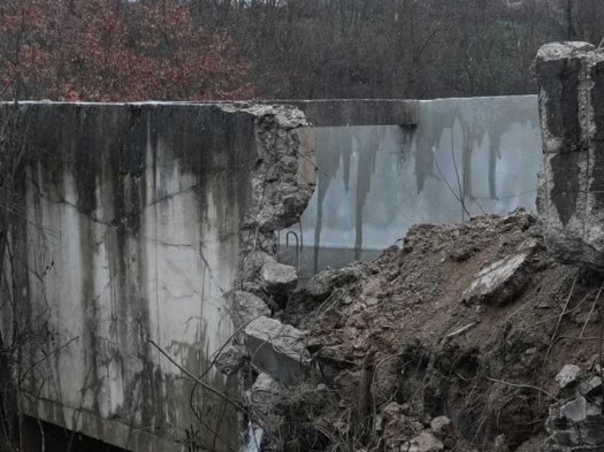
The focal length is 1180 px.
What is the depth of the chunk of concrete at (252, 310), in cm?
795.3
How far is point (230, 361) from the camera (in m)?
7.949
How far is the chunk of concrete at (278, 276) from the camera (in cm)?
796.9
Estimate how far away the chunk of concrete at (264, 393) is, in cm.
741.4
